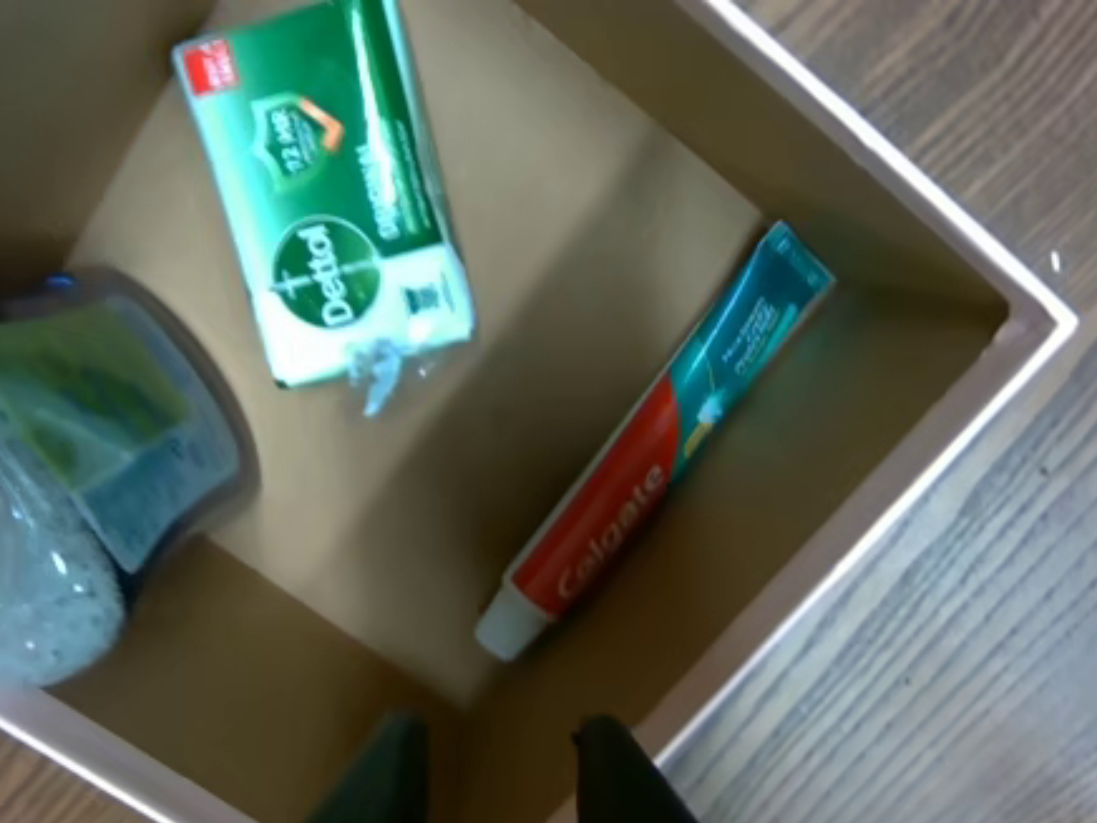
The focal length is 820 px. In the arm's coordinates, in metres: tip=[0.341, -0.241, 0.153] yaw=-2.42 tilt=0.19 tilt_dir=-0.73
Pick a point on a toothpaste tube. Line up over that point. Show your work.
Toothpaste tube: at (783, 280)
Where the gripper would land: (519, 432)
Offset right in the picture ≈ 0.074 m
Offset up in the picture ≈ 0.047 m
Picture right, in the arm's axes = (cos(yaw), sin(yaw)) = (cos(-2.42), sin(-2.42)) = (-0.751, -0.661)
Picture up, in the arm's axes = (-sin(yaw), cos(yaw)) = (0.661, -0.751)
Move = offset right × picture right + offset up × picture up = 0.074 × (-0.751, -0.661) + 0.047 × (0.661, -0.751) = (-0.025, -0.084) m
Goal = tip + move = (0.341, -0.241) + (-0.025, -0.084) = (0.316, -0.325) m
Length of the move = √((-0.025)² + (-0.084)²) = 0.088 m
Lined up to begin with (within 0.02 m)? 0.088 ≥ 0.02, so no
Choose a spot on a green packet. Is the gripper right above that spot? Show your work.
Green packet: at (300, 79)
Where the gripper would land: (519, 432)
Offset right in the picture ≈ -0.054 m
Offset up in the picture ≈ 0.093 m
Picture right, in the arm's axes = (cos(yaw), sin(yaw)) = (cos(-2.42), sin(-2.42)) = (-0.751, -0.661)
Picture up, in the arm's axes = (-sin(yaw), cos(yaw)) = (0.661, -0.751)
Move = offset right × picture right + offset up × picture up = -0.054 × (-0.751, -0.661) + 0.093 × (0.661, -0.751) = (0.102, -0.034) m
Goal = tip + move = (0.341, -0.241) + (0.102, -0.034) = (0.443, -0.275) m
Length of the move = √(0.102² + (-0.034)²) = 0.108 m
Lined up (within 0.02 m)? 0.108 ≥ 0.02, so no
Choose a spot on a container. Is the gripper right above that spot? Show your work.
Container: at (642, 134)
Where the gripper would land: (519, 432)
Offset right in the picture ≈ 0.032 m
Offset up in the picture ≈ 0.085 m
Picture right, in the arm's axes = (cos(yaw), sin(yaw)) = (cos(-2.42), sin(-2.42)) = (-0.751, -0.661)
Picture up, in the arm's axes = (-sin(yaw), cos(yaw)) = (0.661, -0.751)
Move = offset right × picture right + offset up × picture up = 0.032 × (-0.751, -0.661) + 0.085 × (0.661, -0.751) = (0.032, -0.085) m
Goal = tip + move = (0.341, -0.241) + (0.032, -0.085) = (0.373, -0.326) m
Length of the move = √(0.032² + (-0.085)²) = 0.091 m
Lined up (within 0.02 m)? 0.091 ≥ 0.02, so no
